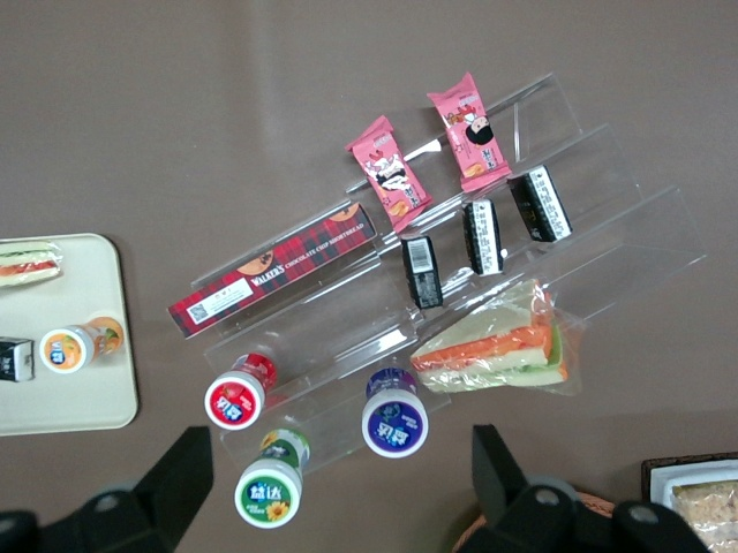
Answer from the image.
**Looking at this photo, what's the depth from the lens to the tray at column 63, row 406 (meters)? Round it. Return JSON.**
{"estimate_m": 0.60}

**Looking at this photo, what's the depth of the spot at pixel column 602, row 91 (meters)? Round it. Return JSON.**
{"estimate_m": 0.55}

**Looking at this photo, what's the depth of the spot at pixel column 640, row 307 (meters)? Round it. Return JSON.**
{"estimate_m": 0.58}

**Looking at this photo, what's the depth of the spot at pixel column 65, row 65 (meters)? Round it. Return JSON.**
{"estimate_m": 0.55}

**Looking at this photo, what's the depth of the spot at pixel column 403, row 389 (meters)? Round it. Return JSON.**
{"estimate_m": 0.38}

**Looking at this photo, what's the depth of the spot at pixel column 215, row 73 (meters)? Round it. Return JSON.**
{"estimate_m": 0.55}

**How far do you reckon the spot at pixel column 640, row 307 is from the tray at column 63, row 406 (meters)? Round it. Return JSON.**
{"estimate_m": 0.79}

